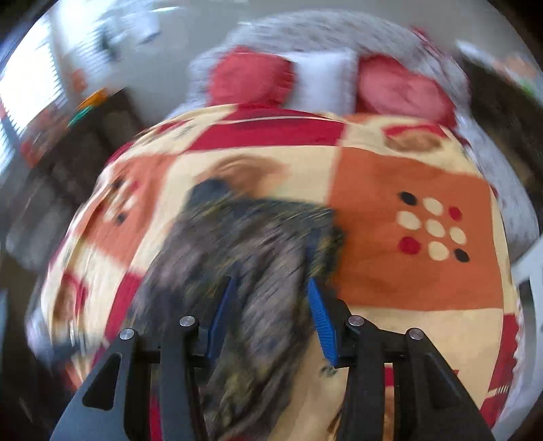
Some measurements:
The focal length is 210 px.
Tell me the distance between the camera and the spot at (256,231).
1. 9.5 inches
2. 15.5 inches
1
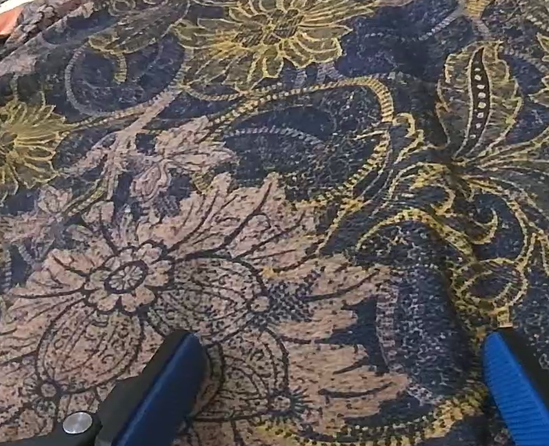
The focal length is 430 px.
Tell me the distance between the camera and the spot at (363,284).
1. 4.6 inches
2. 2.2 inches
1
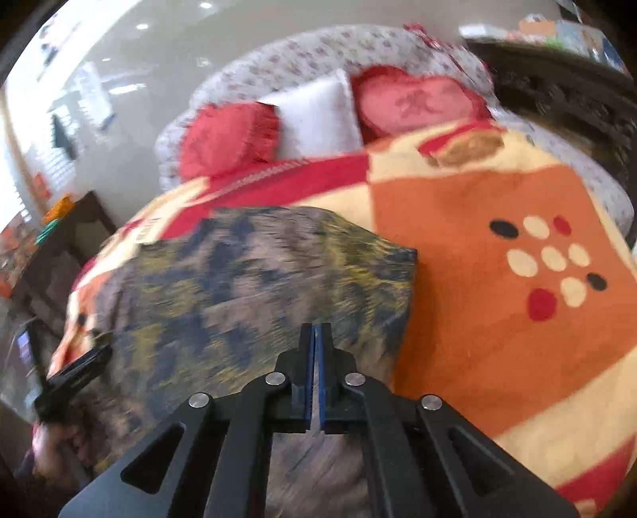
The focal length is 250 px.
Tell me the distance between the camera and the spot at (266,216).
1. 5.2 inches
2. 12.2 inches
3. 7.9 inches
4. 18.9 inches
3
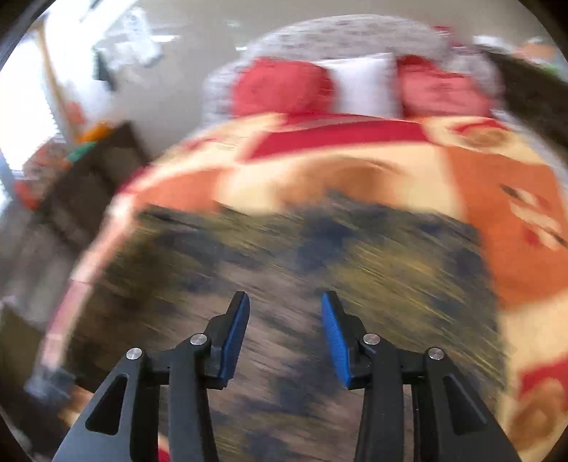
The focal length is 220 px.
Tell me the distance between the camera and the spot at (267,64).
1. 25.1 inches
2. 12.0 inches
1
